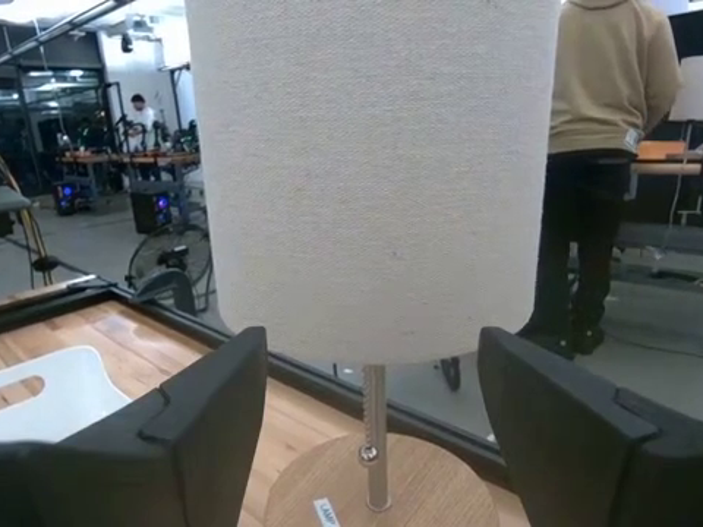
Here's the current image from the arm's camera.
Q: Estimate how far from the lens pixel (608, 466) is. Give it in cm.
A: 6.6 centimetres.
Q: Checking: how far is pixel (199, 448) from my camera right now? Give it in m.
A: 0.063 metres.
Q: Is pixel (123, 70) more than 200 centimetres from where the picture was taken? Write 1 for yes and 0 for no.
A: 1
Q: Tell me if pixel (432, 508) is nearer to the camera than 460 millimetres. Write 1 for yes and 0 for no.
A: 1
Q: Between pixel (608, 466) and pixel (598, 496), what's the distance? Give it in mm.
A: 6 millimetres.
